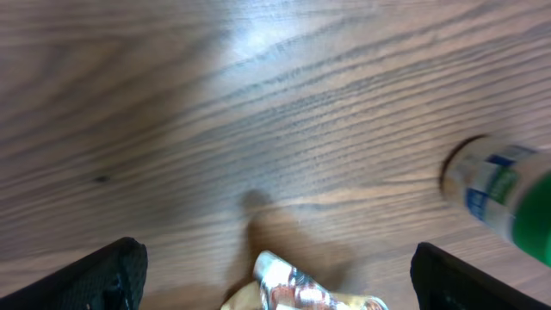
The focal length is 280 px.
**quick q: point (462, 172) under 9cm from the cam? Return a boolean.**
false

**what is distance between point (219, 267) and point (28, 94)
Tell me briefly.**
Best guess: 16.4cm.

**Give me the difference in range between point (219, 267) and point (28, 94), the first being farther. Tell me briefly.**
Something like 6.6cm.

